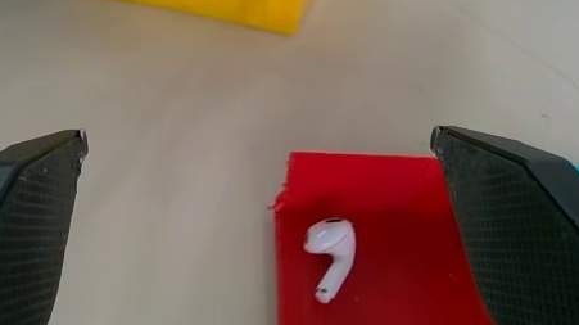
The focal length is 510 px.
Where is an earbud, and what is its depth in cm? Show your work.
Pixel: (330, 235)
Endpoints: (329, 219), (329, 301)
Span in pixels = 301 - 219 = 82 px
Real span ~ 3.0 cm
Depth = focal length * real span / span in pixels = 510 * 3.0 / 82 = 18.7 cm
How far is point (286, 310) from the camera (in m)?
0.180
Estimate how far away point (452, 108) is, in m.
0.267
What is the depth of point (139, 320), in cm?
17.7
